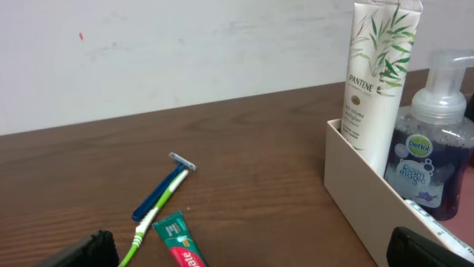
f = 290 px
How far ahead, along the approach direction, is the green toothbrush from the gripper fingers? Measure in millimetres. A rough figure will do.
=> 177 mm
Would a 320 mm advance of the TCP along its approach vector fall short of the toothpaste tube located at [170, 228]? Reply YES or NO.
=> NO
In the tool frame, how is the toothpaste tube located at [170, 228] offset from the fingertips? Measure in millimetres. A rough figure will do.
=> left 81 mm, down 150 mm and forward 168 mm
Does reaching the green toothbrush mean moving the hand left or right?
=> left
